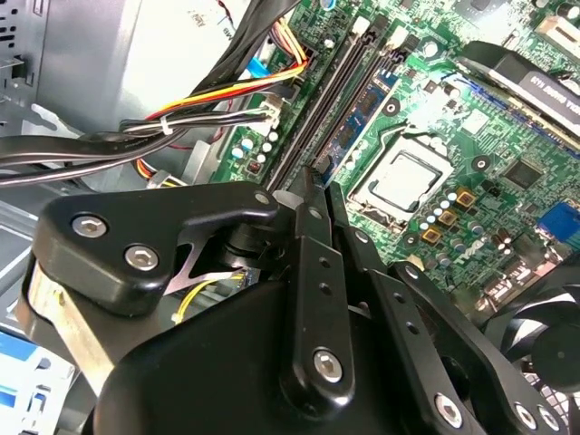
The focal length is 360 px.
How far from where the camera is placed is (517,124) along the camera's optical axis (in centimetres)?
22.7

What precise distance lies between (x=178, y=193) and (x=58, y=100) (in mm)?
227

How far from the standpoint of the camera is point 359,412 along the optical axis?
0.219ft

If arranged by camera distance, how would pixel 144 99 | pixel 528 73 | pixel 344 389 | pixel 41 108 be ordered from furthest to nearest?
pixel 144 99, pixel 41 108, pixel 528 73, pixel 344 389

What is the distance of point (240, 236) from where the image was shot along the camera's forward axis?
0.113m

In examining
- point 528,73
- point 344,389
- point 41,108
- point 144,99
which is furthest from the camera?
point 144,99

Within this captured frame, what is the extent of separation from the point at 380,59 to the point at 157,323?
19.2cm

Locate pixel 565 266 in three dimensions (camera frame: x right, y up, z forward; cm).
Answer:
(16.7, -3.2, 21.5)

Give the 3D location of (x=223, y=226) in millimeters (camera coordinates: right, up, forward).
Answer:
(-19, -3, 104)

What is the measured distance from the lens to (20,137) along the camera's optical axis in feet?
0.499

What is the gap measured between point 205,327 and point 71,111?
264mm

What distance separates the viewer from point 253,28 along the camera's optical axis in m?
0.152

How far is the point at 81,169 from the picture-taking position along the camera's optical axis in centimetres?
18.3

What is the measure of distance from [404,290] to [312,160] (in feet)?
0.515

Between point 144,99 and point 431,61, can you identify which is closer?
point 431,61

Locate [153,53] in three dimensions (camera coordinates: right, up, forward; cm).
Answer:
(-9.1, 10.8, 24.0)

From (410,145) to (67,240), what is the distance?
0.696 feet

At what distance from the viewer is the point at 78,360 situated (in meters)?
0.072

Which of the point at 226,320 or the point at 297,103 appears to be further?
the point at 297,103

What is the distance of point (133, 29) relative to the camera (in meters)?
0.233

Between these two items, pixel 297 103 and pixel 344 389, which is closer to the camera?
pixel 344 389

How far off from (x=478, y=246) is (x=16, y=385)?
297mm

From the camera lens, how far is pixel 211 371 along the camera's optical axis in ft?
0.203
